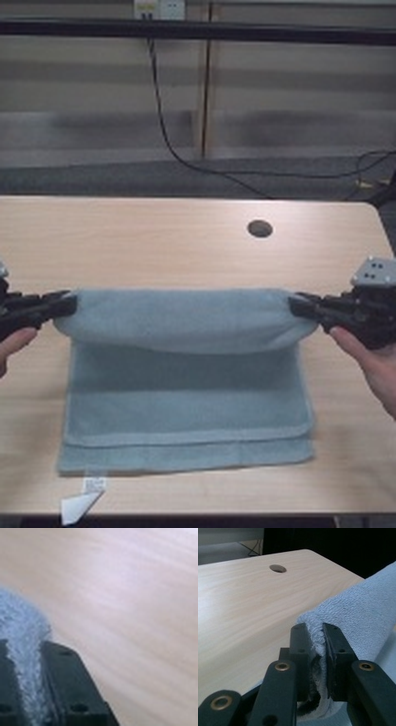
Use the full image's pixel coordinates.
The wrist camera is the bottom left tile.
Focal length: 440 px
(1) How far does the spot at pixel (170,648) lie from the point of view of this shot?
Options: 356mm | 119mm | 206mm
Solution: 356mm
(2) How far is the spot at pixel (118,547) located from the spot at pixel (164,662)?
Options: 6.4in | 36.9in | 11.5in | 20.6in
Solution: 6.4in
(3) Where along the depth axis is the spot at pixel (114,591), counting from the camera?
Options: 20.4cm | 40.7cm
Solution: 40.7cm
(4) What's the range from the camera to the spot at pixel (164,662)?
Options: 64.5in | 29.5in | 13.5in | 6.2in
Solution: 13.5in
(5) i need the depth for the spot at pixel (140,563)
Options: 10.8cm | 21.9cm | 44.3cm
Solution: 44.3cm
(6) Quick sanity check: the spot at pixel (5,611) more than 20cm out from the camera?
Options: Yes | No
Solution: No
